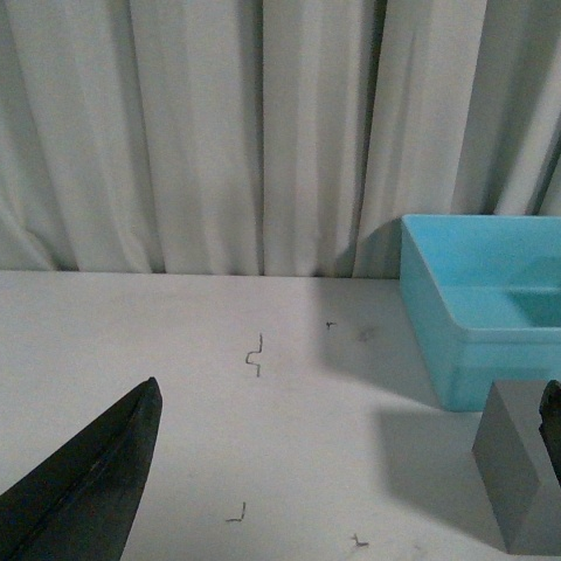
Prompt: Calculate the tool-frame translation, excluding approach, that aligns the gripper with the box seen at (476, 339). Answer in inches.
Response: Go 5.3 inches right and 6.1 inches down.

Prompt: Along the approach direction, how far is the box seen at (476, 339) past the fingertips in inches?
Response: The box seen at (476, 339) is 8.9 inches ahead.

